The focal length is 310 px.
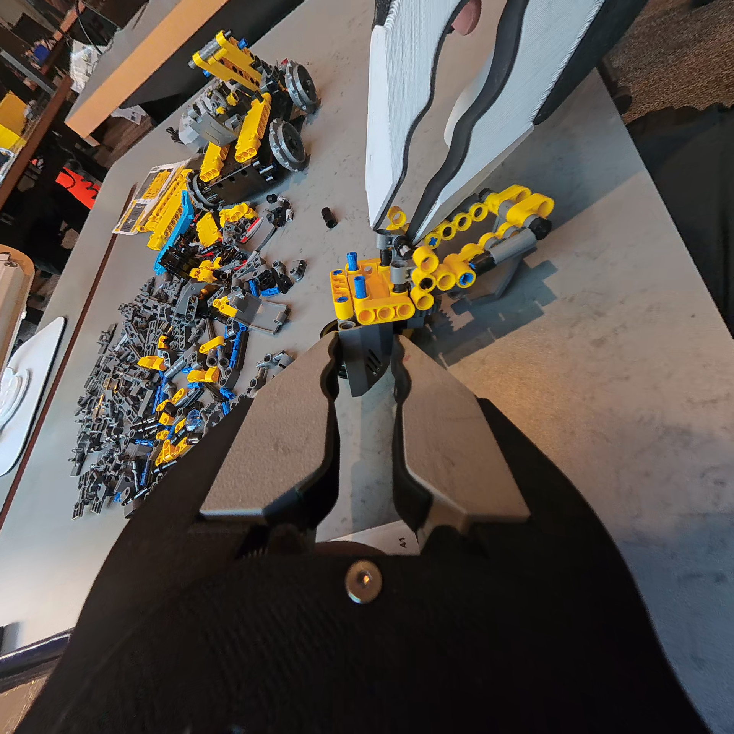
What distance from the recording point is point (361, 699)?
0.04 meters

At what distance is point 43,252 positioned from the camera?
1.77 metres

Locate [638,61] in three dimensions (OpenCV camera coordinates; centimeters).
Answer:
(79.2, -89.0, 89.8)

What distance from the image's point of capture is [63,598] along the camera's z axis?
236 millimetres

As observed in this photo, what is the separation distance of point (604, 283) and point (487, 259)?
0.199 feet

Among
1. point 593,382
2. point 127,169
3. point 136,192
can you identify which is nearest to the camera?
point 593,382

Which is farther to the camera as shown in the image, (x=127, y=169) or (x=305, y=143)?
(x=127, y=169)

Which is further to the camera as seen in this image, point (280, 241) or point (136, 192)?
point (136, 192)

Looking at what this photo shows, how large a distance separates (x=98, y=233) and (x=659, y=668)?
29.23 inches

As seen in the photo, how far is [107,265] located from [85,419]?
26.6 cm

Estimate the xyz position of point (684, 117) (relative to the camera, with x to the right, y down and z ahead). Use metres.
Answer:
(0.364, -0.286, 0.353)

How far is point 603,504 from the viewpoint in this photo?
0.366 feet

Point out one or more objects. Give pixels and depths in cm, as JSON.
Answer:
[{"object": "yellow model", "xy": [401, 286], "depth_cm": 13.0}, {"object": "wheeled build", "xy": [246, 119], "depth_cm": 28.7}, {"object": "grey table", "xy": [595, 397], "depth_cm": 12.3}]

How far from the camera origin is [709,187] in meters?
0.21

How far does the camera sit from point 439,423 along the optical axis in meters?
0.09

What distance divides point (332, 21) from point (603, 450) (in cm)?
52.7

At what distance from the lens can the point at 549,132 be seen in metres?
0.17

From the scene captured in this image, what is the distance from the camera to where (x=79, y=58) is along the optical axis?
2.15 metres
